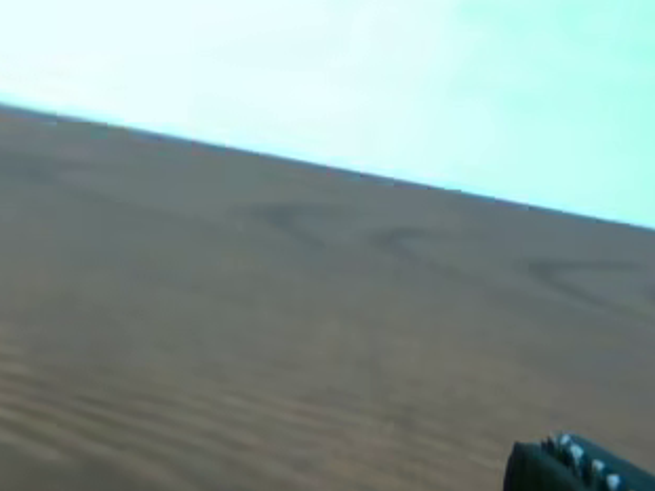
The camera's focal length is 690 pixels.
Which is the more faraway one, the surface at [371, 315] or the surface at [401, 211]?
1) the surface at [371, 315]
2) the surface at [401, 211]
2
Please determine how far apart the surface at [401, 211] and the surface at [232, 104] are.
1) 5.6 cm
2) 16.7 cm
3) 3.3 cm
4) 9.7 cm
2
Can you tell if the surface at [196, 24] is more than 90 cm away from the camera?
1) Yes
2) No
2
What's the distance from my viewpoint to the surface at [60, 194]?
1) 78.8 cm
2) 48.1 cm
2
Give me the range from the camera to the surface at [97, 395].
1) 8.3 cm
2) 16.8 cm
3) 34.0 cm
3
